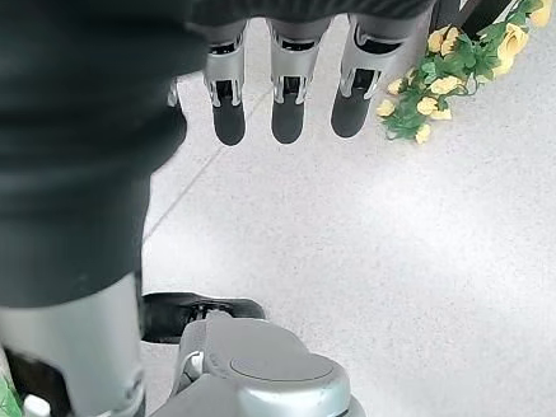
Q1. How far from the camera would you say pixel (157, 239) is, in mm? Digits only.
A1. 579

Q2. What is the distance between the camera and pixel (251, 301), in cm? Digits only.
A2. 55.6

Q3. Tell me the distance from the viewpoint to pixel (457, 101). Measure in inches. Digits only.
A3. 24.5

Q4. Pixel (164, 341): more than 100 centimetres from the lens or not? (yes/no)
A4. No

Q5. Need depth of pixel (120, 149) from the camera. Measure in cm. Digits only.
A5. 5.5

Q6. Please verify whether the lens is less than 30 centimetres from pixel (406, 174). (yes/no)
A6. No

